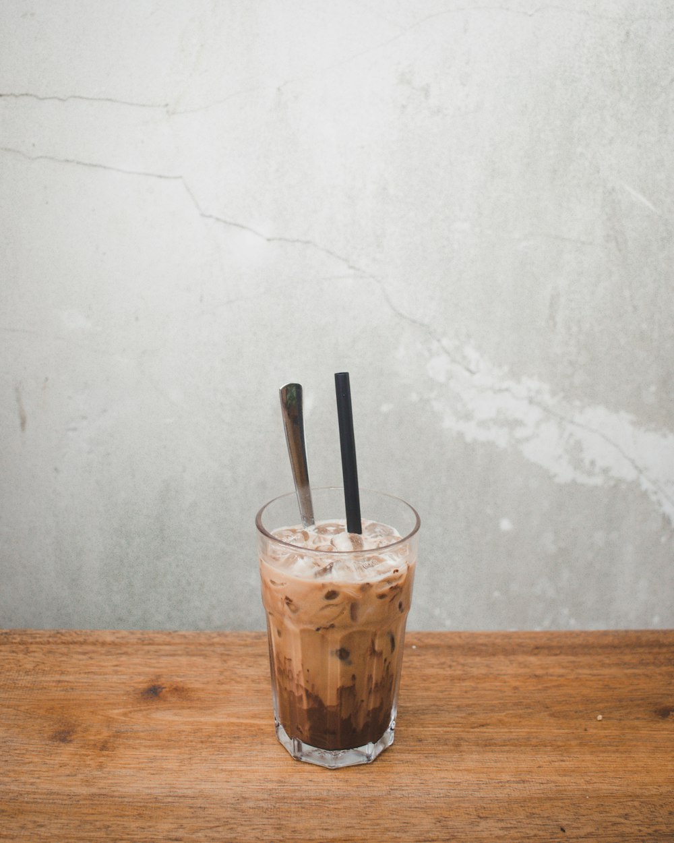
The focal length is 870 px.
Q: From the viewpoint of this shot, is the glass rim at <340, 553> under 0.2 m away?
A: Nope.
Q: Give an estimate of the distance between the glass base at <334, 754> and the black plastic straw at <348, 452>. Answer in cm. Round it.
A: 16
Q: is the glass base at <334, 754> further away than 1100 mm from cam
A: Nope.
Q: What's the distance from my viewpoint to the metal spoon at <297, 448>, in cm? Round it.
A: 48
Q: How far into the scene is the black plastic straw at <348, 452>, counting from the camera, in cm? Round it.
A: 47
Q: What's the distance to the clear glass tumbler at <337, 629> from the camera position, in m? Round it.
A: 0.46
